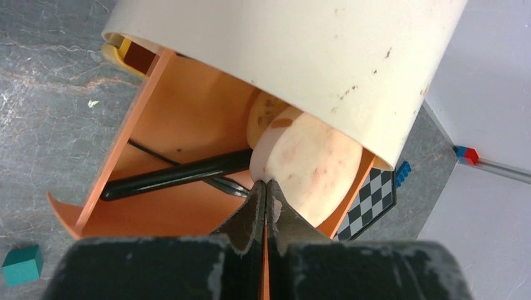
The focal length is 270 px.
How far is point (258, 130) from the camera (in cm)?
16.9
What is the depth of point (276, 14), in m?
0.113
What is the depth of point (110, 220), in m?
0.146
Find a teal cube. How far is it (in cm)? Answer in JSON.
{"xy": [22, 262], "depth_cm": 27.0}
